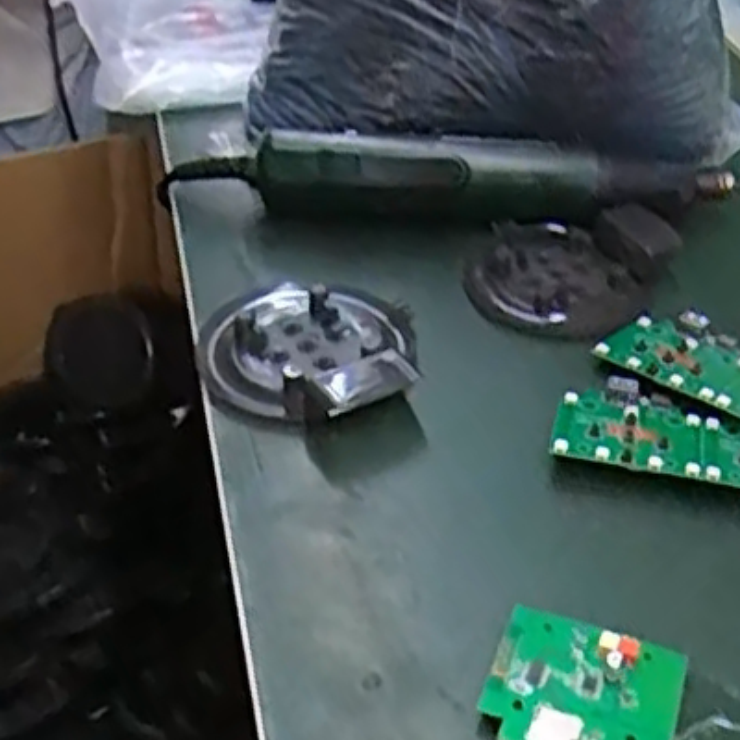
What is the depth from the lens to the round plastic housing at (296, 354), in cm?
46.2
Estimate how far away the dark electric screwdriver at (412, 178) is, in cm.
55.1
